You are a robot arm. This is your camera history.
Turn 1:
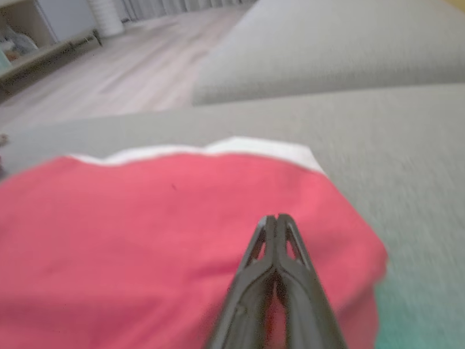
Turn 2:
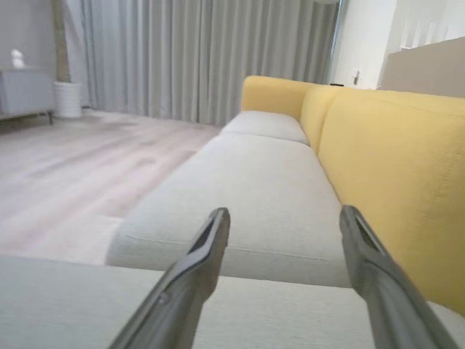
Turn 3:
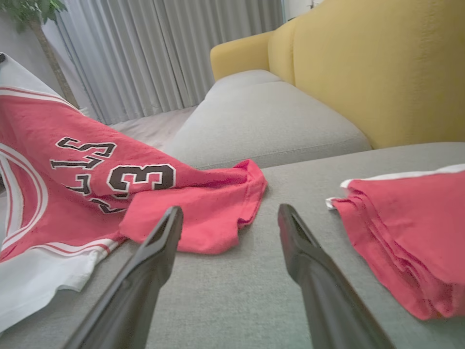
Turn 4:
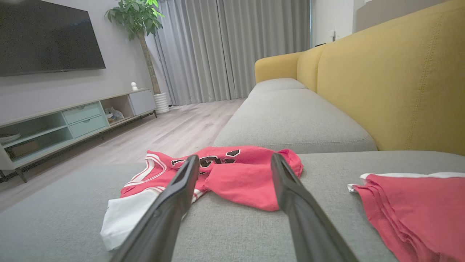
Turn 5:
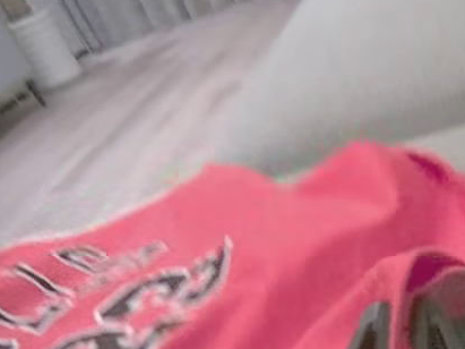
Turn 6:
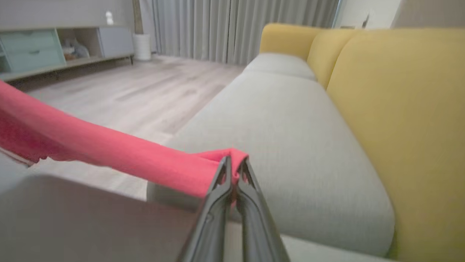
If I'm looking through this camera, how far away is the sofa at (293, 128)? 54.6 cm.
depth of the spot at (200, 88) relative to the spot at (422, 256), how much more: 169.4 cm.
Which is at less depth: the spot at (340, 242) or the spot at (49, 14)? The spot at (340, 242).
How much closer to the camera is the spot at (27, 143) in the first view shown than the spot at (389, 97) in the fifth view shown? 18.3 cm.
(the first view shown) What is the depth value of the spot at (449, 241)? 12.2 cm.
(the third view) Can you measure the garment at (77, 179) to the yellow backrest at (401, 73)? 58.5 cm.
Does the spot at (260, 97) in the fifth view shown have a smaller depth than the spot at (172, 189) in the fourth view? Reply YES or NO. NO.
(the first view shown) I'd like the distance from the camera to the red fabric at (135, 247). 11.0 cm.
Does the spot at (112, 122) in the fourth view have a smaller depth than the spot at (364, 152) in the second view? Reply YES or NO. NO.
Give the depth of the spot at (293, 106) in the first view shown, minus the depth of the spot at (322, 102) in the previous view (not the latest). -29.3 cm.
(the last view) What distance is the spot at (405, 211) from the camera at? 36.1 cm.
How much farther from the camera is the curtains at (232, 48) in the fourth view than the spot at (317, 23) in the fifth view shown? 254.2 cm.
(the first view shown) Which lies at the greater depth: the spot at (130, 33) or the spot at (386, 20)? The spot at (130, 33).
